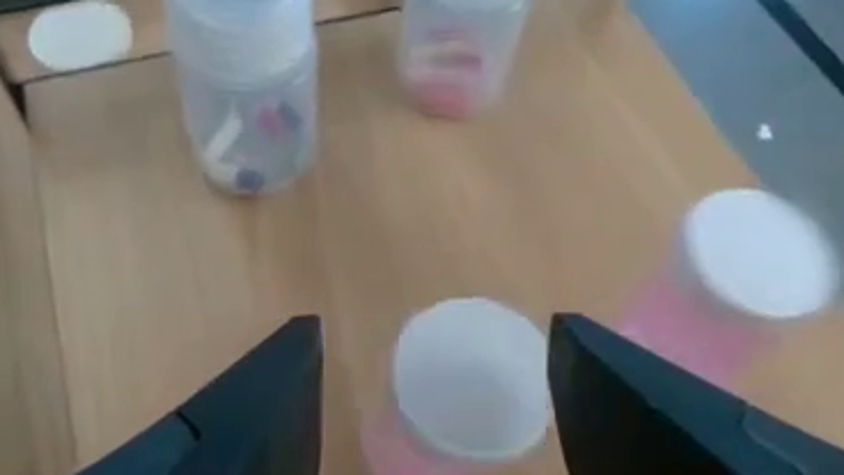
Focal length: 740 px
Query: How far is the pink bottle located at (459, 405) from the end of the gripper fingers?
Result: approximately 1.0 cm
